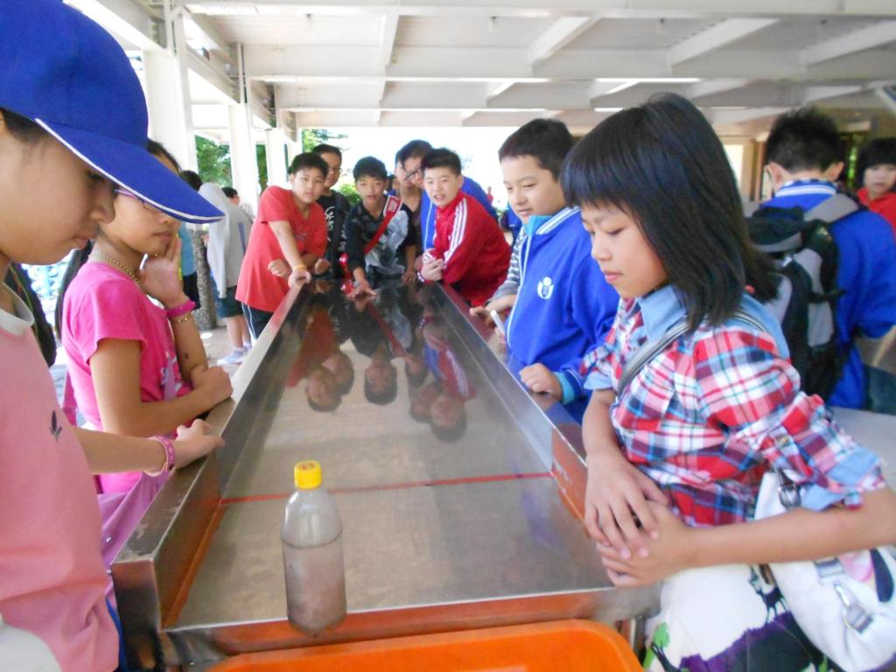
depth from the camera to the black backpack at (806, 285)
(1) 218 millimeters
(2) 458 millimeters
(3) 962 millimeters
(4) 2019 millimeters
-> 4
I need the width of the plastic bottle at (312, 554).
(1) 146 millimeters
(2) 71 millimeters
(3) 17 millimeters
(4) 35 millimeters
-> 2
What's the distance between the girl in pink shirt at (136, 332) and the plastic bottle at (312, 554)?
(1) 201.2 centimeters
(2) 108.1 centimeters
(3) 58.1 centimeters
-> 3
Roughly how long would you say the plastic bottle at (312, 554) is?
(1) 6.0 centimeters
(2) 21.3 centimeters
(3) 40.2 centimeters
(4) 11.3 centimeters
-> 2
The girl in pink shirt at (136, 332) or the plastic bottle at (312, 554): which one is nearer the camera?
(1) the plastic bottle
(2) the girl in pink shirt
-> 1
